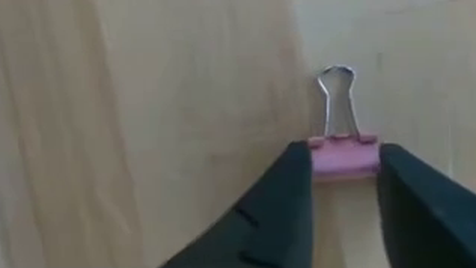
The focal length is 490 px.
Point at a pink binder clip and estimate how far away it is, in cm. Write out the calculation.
Pixel: (344, 148)
Edges: (330, 66), (349, 178)
Size in the image = sqrt((349 - 330)^2 + (178 - 66)^2) = 114 px
Real size ≈ 2.5 cm
Depth = focal length * real size / size in the image = 490 * 2.5 / 114 = 10.7 cm
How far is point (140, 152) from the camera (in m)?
0.110
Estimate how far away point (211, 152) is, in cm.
11.0
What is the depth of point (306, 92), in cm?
11.0
